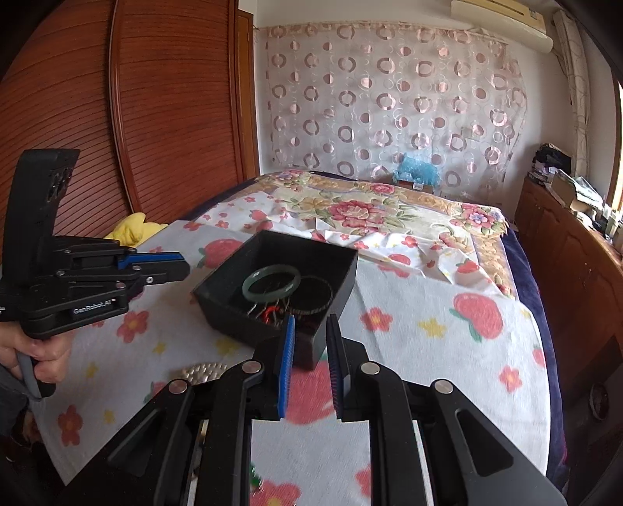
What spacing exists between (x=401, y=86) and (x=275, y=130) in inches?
47.79

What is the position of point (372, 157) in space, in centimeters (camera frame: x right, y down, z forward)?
(52.6, -89.0, 185.8)

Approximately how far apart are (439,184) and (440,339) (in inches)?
74.75

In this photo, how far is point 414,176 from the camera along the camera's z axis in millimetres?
1719

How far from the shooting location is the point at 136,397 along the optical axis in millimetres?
165

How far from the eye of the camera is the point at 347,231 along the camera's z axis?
94.2cm

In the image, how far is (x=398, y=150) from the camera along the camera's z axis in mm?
1745

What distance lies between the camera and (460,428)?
0.04 m

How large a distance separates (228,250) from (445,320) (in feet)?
1.06

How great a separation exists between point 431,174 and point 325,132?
96.3 cm

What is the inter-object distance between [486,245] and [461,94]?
1319 mm

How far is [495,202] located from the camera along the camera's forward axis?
153.7 centimetres

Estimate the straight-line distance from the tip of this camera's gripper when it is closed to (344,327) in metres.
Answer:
0.12

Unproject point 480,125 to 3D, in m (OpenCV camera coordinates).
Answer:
(1.310, -1.055, 1.276)

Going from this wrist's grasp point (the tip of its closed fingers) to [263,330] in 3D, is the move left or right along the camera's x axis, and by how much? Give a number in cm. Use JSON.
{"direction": "left", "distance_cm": 3.9}

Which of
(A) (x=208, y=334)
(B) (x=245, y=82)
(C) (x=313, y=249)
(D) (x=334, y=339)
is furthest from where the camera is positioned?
(B) (x=245, y=82)

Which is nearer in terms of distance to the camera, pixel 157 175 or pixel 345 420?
pixel 345 420

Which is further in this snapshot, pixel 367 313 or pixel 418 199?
pixel 418 199

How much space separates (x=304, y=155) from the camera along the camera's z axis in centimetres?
207.3

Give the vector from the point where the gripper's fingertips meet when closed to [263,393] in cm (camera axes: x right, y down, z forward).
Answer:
(-1.7, 0.7, -5.9)

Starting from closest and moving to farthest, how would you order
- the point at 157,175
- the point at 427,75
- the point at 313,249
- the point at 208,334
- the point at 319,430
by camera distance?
the point at 319,430 → the point at 208,334 → the point at 313,249 → the point at 157,175 → the point at 427,75

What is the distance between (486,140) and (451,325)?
6.294 feet

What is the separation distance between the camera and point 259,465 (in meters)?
0.13

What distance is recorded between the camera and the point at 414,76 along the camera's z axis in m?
1.30

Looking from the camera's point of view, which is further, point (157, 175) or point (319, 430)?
point (157, 175)

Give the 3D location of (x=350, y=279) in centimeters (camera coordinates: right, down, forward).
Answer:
(4.2, 1.8, 25.1)

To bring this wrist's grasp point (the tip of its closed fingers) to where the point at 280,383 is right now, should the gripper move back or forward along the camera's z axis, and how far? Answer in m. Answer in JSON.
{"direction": "back", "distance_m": 0.055}
